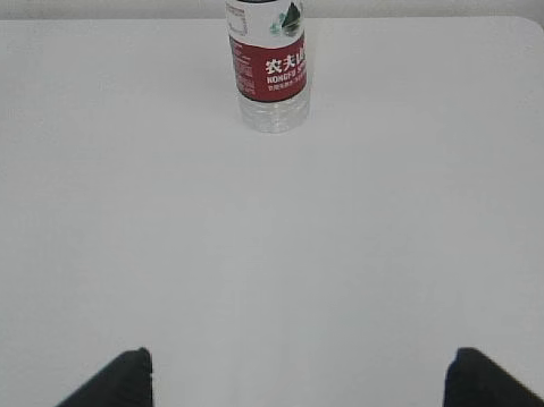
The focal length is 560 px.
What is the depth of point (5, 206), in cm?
45.8
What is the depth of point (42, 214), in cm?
45.0
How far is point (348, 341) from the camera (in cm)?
36.6
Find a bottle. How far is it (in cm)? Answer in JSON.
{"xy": [266, 27], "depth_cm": 42.4}
